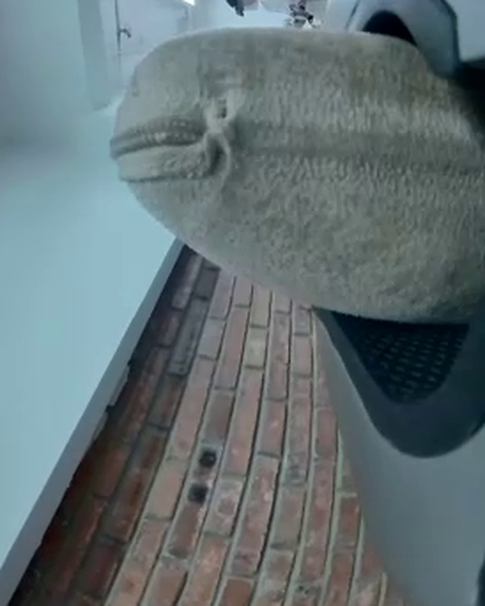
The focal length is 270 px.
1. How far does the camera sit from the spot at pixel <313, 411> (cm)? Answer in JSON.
{"estimate_cm": 65.3}
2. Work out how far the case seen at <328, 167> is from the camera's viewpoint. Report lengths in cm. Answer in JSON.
{"estimate_cm": 5.9}
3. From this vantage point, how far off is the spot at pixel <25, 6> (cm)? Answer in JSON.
{"estimate_cm": 49.8}
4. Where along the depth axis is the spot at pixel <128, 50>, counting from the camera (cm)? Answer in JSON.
{"estimate_cm": 202.5}
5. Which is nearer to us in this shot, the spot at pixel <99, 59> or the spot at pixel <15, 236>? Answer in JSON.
{"estimate": "spot at pixel <15, 236>"}
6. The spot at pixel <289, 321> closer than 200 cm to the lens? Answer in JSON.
{"estimate": true}
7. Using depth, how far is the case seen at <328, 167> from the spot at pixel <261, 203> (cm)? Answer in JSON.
{"estimate_cm": 1.9}
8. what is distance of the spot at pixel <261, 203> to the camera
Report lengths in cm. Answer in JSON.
{"estimate_cm": 6.4}
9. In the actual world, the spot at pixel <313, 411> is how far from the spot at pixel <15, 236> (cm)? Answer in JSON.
{"estimate_cm": 101.4}
